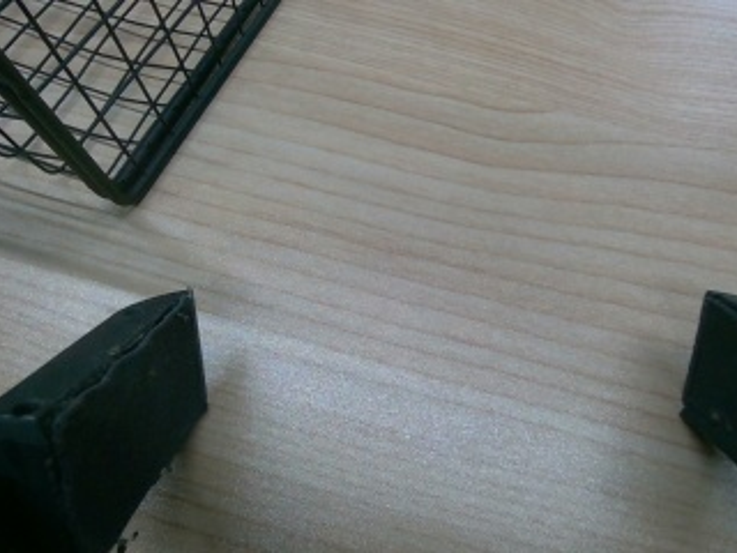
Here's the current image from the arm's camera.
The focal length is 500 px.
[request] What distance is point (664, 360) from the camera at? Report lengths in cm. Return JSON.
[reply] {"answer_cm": 9.6}
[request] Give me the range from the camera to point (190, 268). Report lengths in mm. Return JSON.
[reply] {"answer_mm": 112}
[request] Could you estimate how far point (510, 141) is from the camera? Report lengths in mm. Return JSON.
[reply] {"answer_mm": 123}
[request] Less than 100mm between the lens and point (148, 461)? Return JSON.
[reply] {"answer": true}
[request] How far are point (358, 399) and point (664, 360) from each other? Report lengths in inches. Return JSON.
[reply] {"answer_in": 2.4}
